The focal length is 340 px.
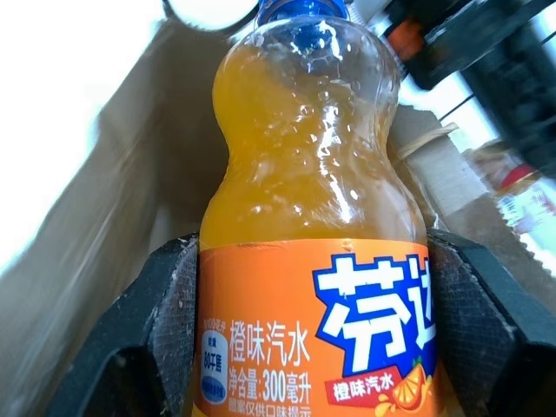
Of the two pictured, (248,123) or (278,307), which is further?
(248,123)

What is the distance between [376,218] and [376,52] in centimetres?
4.8

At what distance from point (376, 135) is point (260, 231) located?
0.140 ft

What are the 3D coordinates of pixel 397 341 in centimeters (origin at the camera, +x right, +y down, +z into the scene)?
(2.5, 2.7, 6.7)

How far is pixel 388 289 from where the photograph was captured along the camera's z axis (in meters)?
0.068

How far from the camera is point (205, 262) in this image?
8.1 cm

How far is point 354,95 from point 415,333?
5.8cm

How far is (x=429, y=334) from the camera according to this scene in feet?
0.241

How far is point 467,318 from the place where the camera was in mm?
69

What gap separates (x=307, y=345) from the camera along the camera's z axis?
0.064m

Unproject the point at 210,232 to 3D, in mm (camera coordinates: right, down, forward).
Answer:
(-15, 6, 84)

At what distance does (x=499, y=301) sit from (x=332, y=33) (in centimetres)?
7.2

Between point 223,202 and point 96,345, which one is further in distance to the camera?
point 223,202

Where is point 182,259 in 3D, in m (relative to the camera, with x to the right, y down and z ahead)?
(-0.021, 0.012, 0.078)

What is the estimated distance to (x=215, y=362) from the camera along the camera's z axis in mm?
72

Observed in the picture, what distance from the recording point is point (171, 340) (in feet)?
0.221

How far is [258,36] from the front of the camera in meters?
0.095

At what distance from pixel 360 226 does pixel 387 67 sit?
0.051 meters

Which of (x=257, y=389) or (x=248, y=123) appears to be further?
(x=248, y=123)

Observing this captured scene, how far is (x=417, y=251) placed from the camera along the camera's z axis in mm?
77

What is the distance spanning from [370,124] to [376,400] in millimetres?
64
